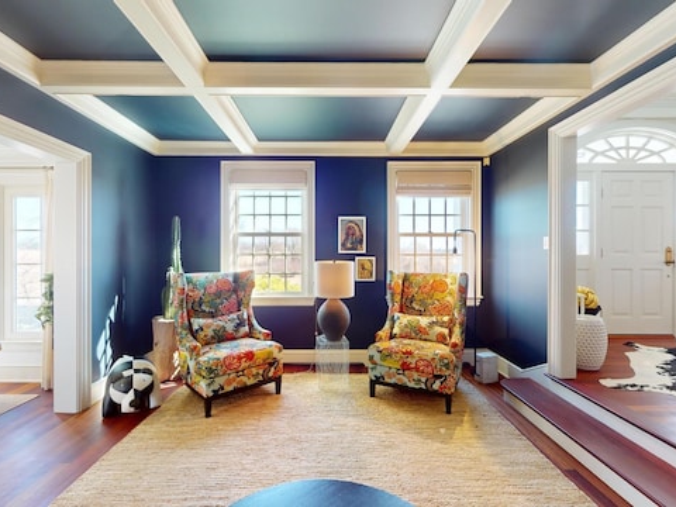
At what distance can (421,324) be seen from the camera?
348cm

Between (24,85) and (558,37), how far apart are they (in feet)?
11.4

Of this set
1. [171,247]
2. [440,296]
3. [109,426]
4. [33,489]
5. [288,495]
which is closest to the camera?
[288,495]

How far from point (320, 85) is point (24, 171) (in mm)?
3336

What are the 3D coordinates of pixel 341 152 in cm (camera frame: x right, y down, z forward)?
(4, -120, 438)

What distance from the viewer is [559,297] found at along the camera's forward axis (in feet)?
10.0

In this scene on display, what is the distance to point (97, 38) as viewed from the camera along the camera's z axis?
2.19 metres

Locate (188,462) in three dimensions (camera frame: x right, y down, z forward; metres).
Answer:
(-0.95, 1.31, 2.29)

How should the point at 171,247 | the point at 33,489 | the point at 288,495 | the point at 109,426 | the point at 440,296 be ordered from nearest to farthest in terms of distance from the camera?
the point at 288,495 < the point at 33,489 < the point at 109,426 < the point at 440,296 < the point at 171,247

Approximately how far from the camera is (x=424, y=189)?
4.46 metres

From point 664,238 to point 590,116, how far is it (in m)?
3.08

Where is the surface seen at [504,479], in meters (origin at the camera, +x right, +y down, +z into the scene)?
(0.96, 1.30, 2.14)

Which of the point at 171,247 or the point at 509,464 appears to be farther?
the point at 171,247

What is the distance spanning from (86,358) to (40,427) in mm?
564

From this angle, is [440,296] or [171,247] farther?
[171,247]

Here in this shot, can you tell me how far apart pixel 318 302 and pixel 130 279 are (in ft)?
6.80

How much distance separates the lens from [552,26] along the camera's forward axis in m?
2.14

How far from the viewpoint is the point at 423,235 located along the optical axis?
4.58 metres

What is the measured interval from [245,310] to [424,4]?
2.94m

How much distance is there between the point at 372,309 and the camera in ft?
14.6

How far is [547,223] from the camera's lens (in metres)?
3.24

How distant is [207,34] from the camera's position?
2159mm
